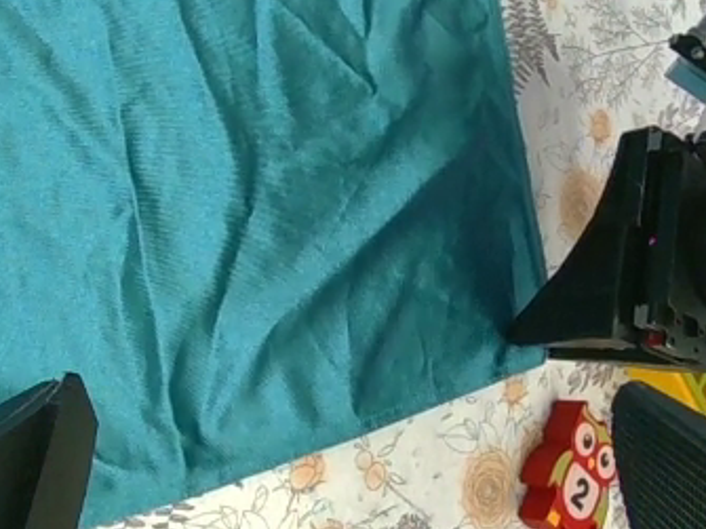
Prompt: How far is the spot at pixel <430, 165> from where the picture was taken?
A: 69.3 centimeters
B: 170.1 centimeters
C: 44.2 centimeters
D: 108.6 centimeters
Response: C

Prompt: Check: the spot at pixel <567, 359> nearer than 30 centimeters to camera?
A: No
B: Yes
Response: A

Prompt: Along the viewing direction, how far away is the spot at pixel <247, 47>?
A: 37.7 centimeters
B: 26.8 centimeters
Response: A

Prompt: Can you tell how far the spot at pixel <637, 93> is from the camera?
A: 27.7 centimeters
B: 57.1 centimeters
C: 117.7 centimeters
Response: B

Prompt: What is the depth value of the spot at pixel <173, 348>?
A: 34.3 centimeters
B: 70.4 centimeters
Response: A

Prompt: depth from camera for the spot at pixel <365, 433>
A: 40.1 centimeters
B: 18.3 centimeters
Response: A

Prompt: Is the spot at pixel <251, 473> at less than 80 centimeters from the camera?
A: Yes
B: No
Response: A

